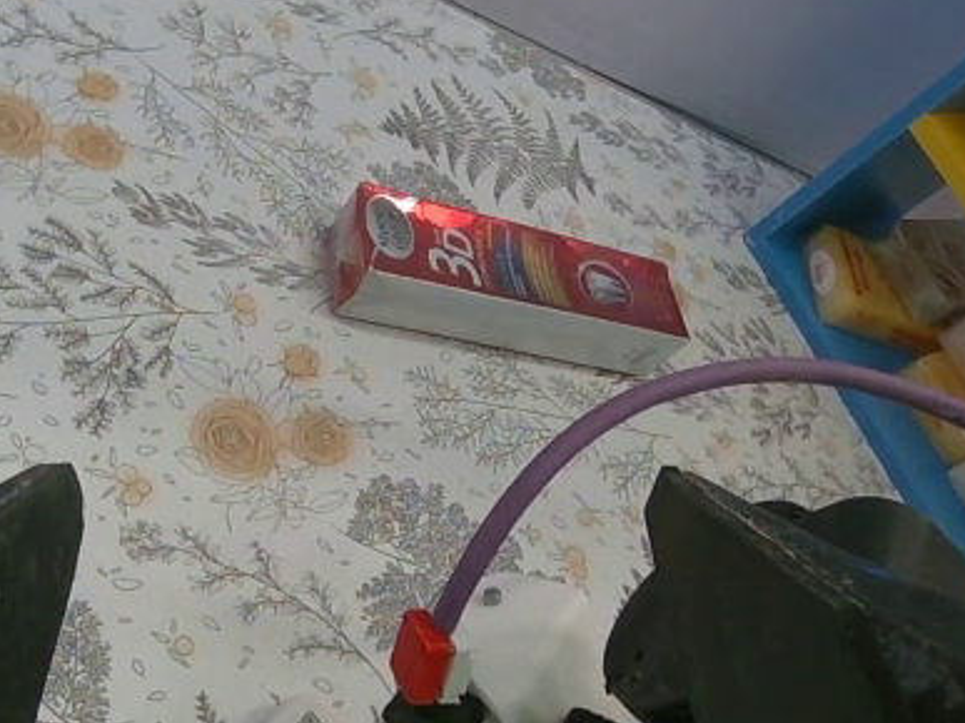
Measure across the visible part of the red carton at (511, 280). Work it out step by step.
Actual size ≈ 6.6 cm
Edge pixels: (498, 347), (523, 225)
Size in pixels = √((523 − 498)² + (347 − 225)²) = 125 px
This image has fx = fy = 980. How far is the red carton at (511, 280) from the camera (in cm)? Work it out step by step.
Depth = focal length × actual size / size in pixels = 980 × 6.6 / 125 = 51.7 cm
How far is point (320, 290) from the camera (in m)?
0.488
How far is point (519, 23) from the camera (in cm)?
71.1
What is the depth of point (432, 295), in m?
0.478
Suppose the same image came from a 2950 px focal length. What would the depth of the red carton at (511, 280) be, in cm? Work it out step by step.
Depth = focal length × actual size / size in pixels = 2950 × 6.6 / 125 = 155.8 cm
